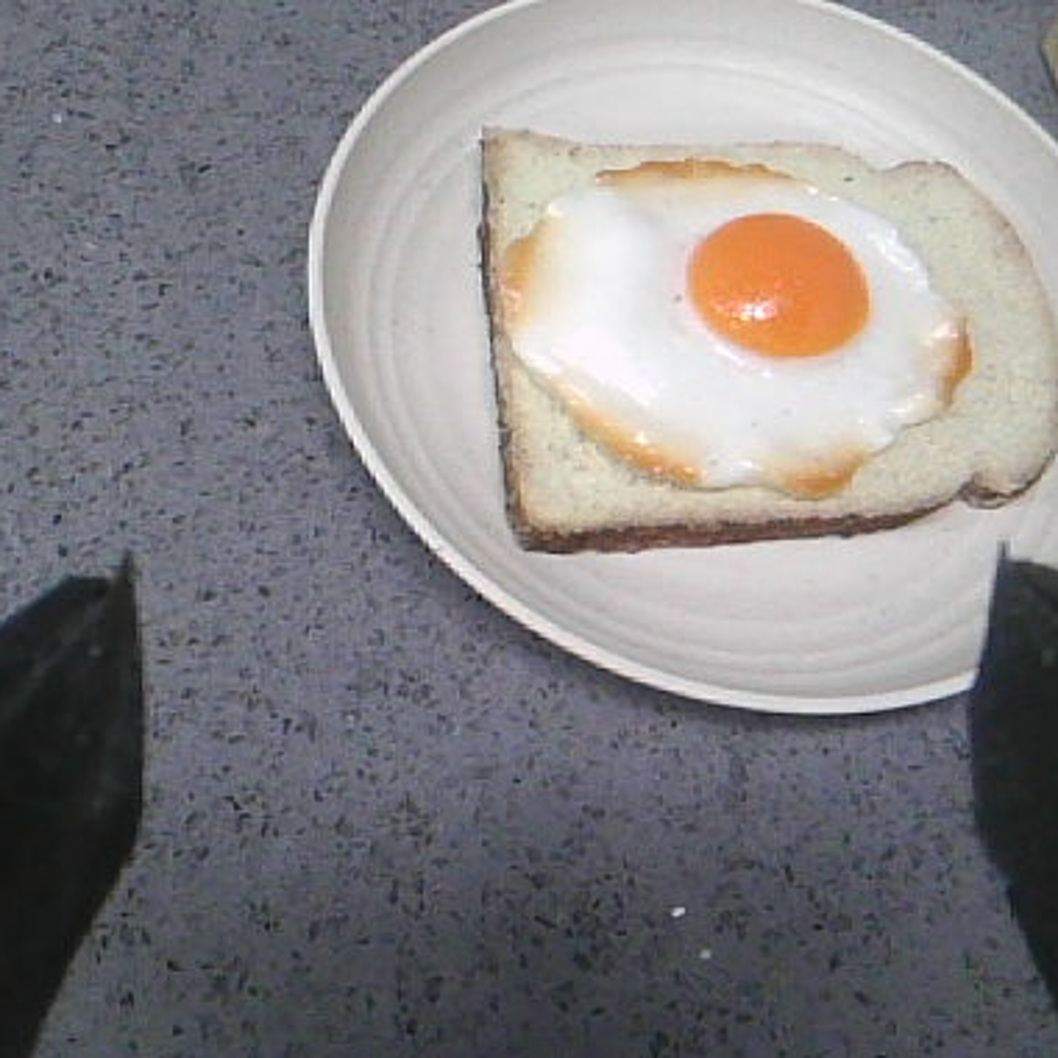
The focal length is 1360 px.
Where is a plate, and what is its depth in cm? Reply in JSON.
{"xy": [870, 622], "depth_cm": 29.3}
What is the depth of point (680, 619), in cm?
28.6
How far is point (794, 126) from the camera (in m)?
0.369
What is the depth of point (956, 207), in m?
0.343
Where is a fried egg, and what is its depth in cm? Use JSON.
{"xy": [739, 329], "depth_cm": 30.4}
